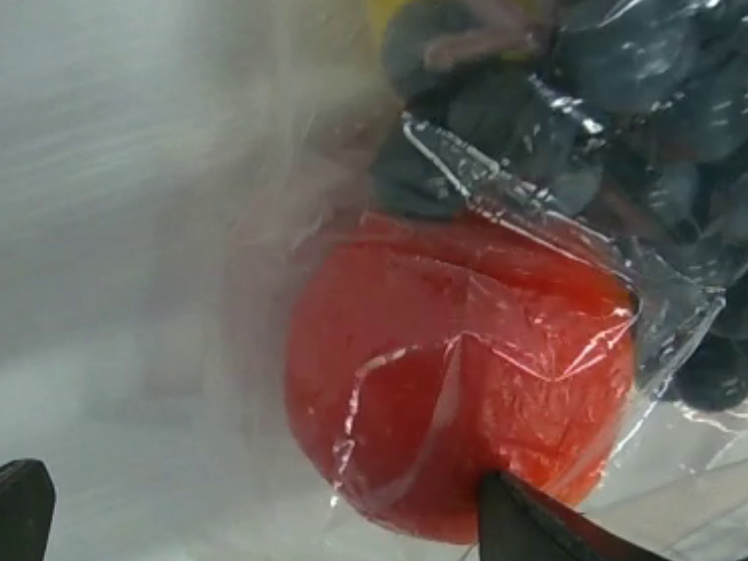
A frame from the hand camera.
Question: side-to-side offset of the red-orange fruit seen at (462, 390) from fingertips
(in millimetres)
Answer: Just about 35 millimetres right.

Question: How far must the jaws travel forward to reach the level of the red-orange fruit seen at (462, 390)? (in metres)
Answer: That'd be 0.008 metres.

